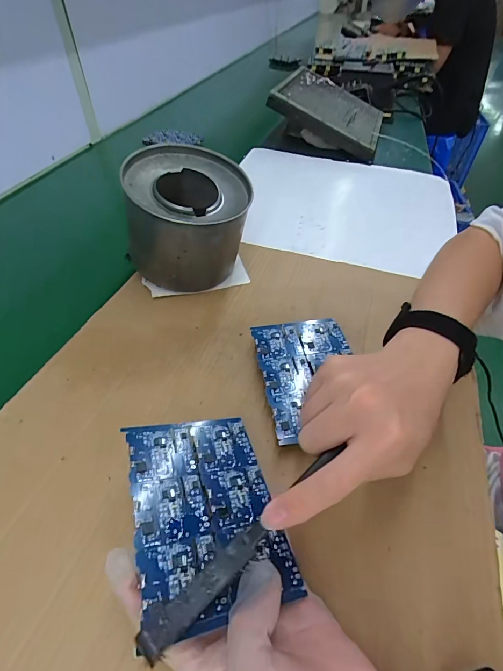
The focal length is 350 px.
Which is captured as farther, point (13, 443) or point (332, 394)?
point (13, 443)

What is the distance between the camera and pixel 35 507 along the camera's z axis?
0.858 feet

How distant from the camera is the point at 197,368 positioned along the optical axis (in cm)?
35.5

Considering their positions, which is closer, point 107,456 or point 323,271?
point 107,456

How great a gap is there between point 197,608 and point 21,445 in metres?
0.22

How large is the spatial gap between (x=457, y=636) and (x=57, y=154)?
974mm

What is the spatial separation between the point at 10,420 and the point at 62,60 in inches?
30.30

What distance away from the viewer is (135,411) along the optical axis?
12.71 inches

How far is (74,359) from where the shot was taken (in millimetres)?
356

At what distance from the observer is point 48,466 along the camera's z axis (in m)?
0.29

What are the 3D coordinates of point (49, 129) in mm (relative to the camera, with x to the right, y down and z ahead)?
(-429, -437, 735)

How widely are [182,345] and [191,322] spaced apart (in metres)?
0.04

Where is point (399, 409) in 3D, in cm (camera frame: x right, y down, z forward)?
(8.0, 4.0, 18.9)

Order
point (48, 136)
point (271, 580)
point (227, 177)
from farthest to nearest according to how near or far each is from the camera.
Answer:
point (48, 136)
point (227, 177)
point (271, 580)

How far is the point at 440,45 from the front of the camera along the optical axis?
1524 mm

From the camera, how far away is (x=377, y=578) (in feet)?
0.78

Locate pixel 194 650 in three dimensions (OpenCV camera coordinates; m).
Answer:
(-0.030, 0.168, 0.185)

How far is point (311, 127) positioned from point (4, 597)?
893 millimetres

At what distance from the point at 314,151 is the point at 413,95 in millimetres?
649

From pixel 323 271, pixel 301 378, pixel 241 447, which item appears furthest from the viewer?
pixel 323 271

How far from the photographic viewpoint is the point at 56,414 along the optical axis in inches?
12.64

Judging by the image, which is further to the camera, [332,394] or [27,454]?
[27,454]

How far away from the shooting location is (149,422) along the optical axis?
0.32 m
